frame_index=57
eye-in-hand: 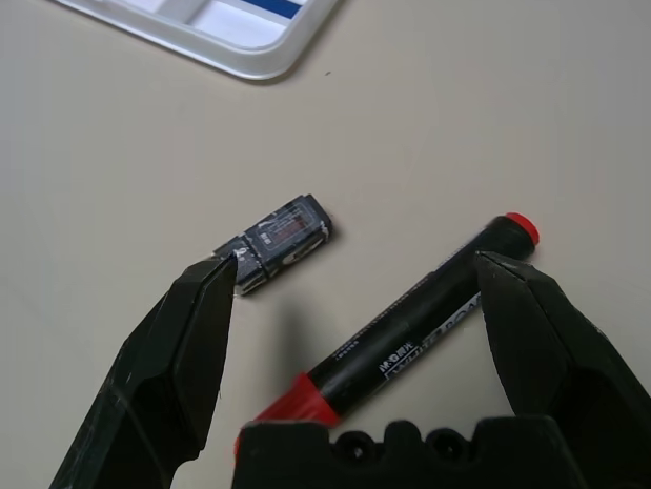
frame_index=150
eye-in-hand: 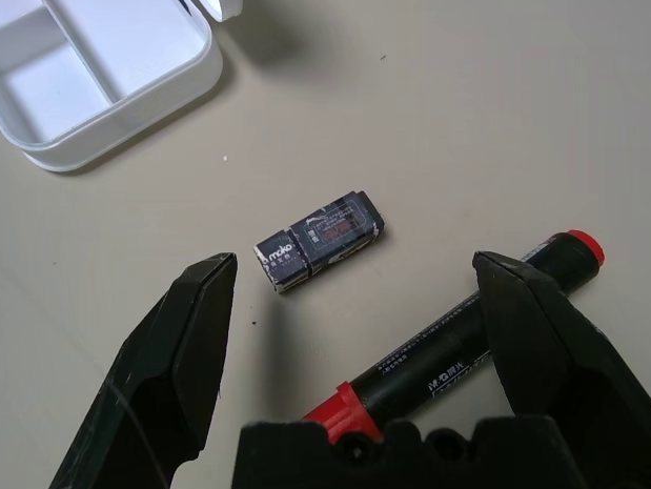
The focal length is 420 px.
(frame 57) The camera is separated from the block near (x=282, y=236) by 14.8 cm.
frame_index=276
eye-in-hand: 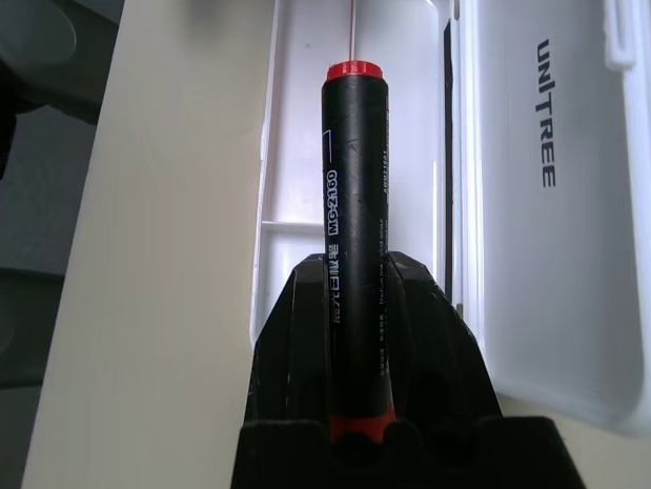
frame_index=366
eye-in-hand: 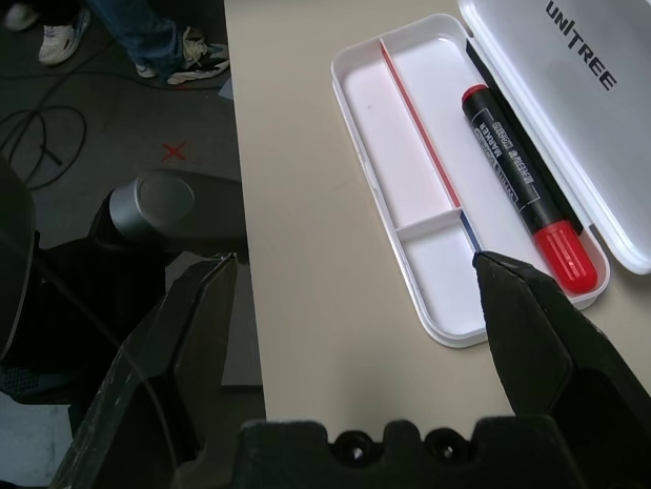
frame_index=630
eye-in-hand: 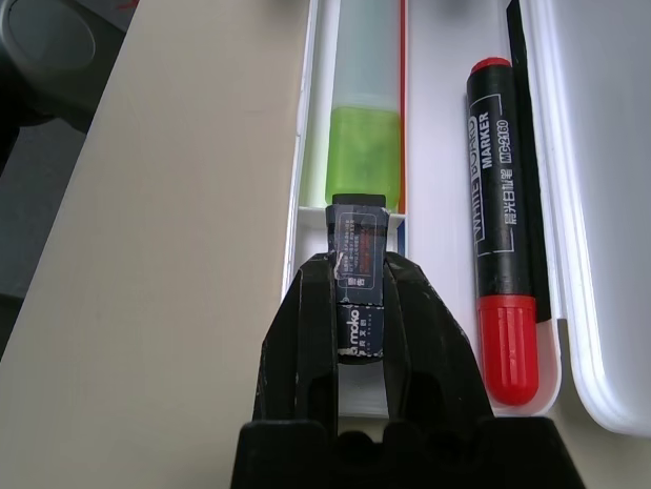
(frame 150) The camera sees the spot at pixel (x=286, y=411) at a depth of 13.1 cm.
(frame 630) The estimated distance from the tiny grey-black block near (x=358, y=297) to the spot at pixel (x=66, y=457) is 10.0 cm.
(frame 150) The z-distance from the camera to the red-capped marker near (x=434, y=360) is 12.6 cm.
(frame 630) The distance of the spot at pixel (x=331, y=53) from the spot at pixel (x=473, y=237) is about 9.2 cm.
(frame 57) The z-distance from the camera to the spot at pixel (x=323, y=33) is 19.1 cm.
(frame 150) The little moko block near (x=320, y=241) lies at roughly 13.8 cm from the camera.
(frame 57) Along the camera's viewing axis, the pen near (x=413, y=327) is 13.4 cm out.
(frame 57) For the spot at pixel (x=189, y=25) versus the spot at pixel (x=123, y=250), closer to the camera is the spot at pixel (x=123, y=250).
